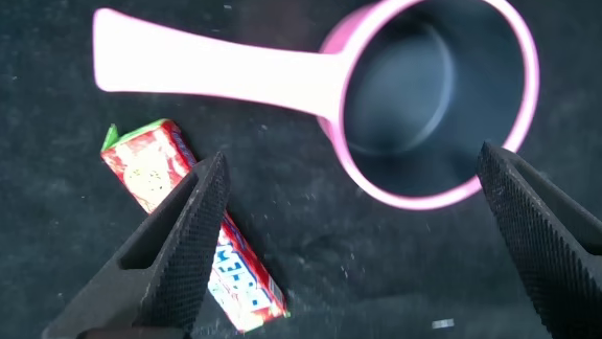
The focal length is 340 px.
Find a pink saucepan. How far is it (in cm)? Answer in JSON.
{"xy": [417, 87], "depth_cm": 18.4}
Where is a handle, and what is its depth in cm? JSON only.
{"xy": [152, 58], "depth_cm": 9.4}
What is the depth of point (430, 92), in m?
0.187
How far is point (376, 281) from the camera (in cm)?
22.8
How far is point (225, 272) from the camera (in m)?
0.172
